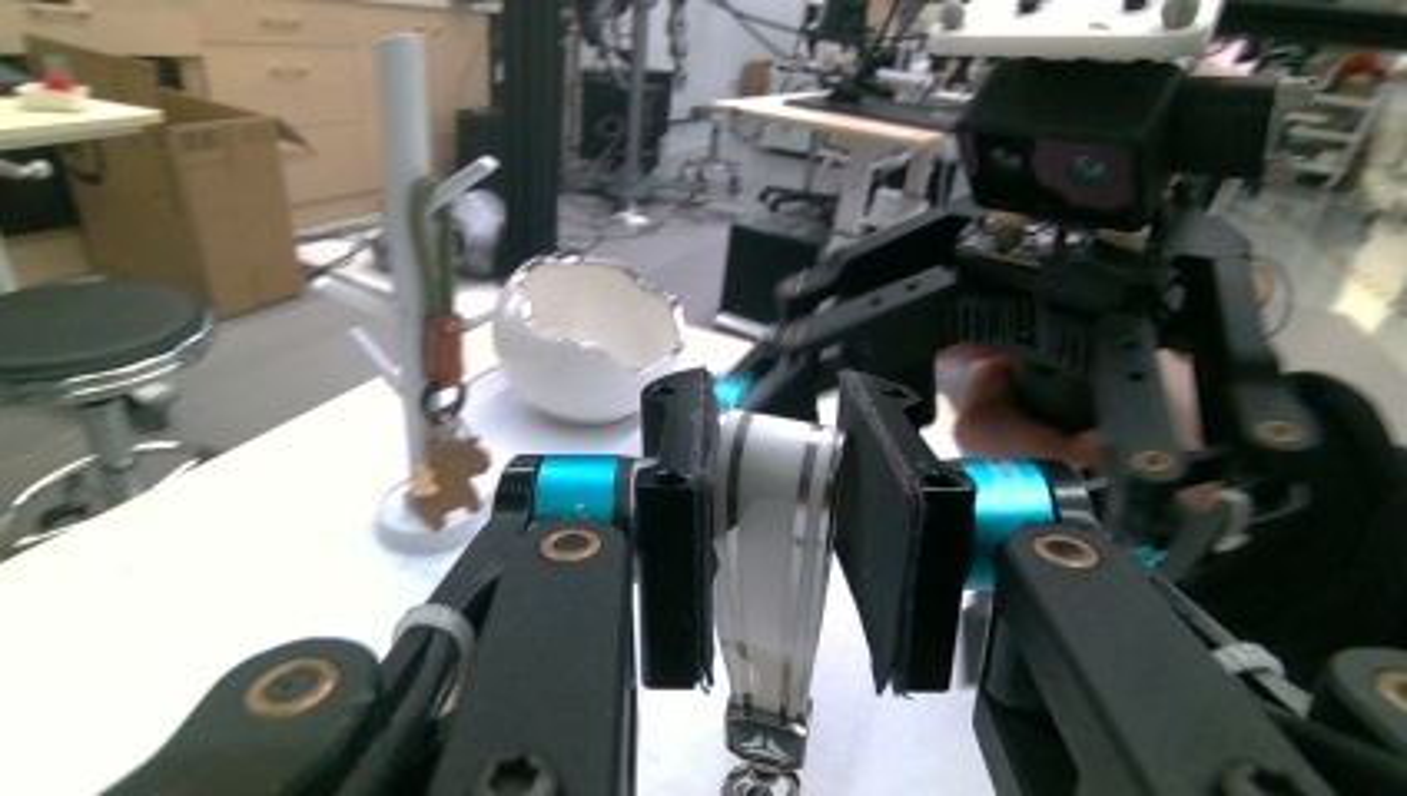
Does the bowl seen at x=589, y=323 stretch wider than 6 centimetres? Yes
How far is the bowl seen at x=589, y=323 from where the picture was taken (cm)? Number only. 54.6
